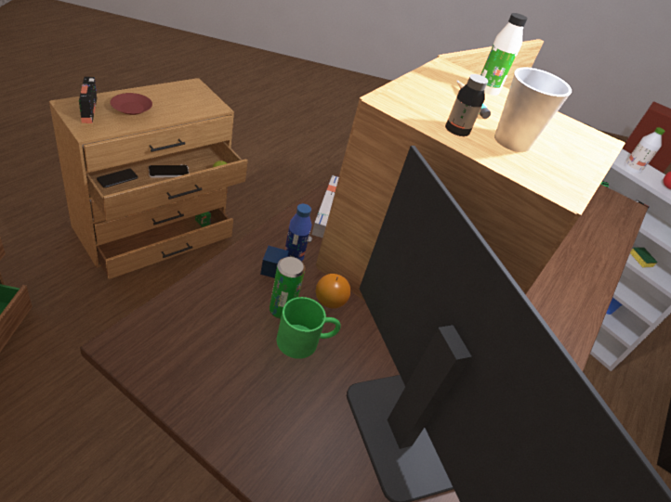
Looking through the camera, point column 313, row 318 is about 103 centimeters away.
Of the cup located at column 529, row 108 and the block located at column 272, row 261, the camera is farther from the block.
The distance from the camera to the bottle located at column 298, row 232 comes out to 112 centimeters.
